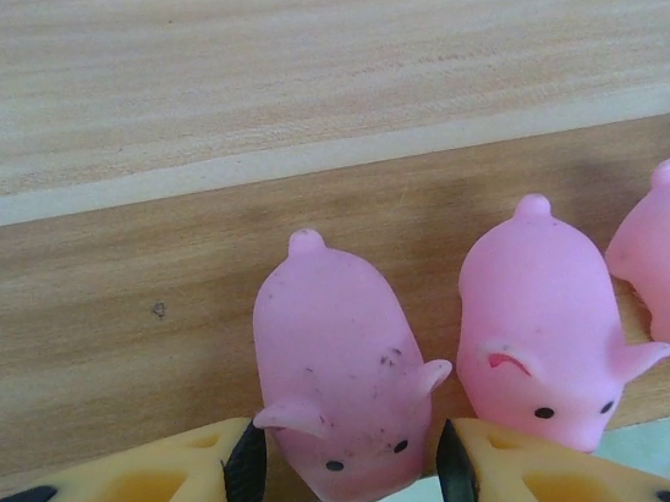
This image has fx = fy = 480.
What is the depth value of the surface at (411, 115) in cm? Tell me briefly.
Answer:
13.7cm, roughly.
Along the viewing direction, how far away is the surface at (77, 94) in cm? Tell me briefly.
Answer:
About 14.2cm from the camera.
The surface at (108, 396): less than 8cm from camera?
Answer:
No
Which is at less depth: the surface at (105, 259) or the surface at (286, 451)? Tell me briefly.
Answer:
The closer one is the surface at (286, 451).
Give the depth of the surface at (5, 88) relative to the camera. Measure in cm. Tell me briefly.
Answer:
I'd estimate 14.4cm.
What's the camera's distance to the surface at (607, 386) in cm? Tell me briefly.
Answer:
Maybe 7.9cm.
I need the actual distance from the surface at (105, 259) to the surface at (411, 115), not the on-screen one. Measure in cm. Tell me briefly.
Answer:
Around 9.0cm.
